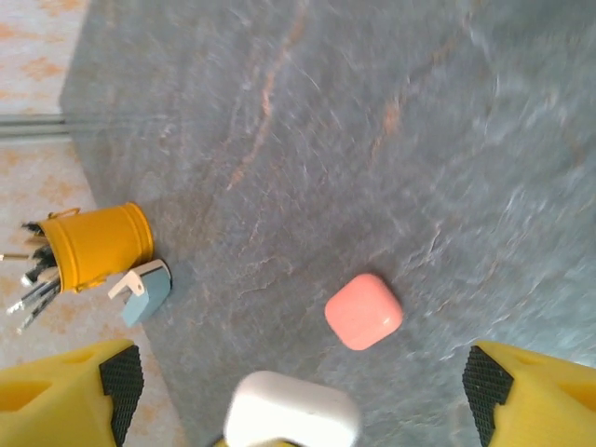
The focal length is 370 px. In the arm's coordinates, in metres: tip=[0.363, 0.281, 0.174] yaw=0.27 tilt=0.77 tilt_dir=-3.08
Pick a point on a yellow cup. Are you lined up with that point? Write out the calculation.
Yellow cup: at (98, 244)
Spot straight below the gripper: (496, 222)
Error right in the image ≈ -0.416 m
Error up in the image ≈ -0.101 m
Image right, in the arm's axes = (cos(yaw), sin(yaw)) = (cos(0.27), sin(0.27)) = (0.964, 0.267)
Image up, in the arm's axes = (-sin(yaw), cos(yaw)) = (-0.267, 0.964)
Move = error right × image right + error up × image up = -0.416 × (0.964, 0.267) + (-0.101) × (-0.267, 0.964) = (-0.374, -0.208) m
New position = tip + move = (0.363, 0.281) + (-0.374, -0.208) = (-0.011, 0.073) m
Length of the move = √((-0.374)² + (-0.208)²) = 0.428 m
Lined up (within 0.02 m)? 0.428 ≥ 0.02, so no
